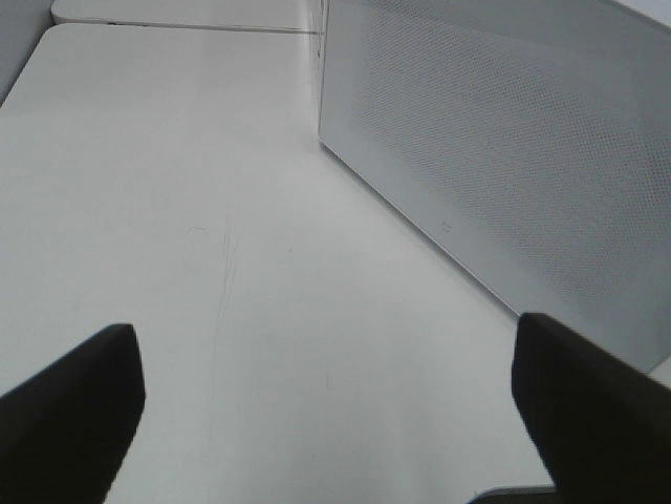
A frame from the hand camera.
nearer item, point column 135, row 489 vs point column 83, row 306: Point column 135, row 489
sensor-to-point column 554, row 38 distance: 27.6 centimeters
closer to camera (point column 507, row 256 vs point column 529, row 42): Point column 529, row 42
point column 621, row 59 observed depth: 25.3 centimeters
point column 493, row 54 depth (from camera): 31.1 centimeters
dist point column 529, row 42 to point column 493, row 54: 2.6 centimeters
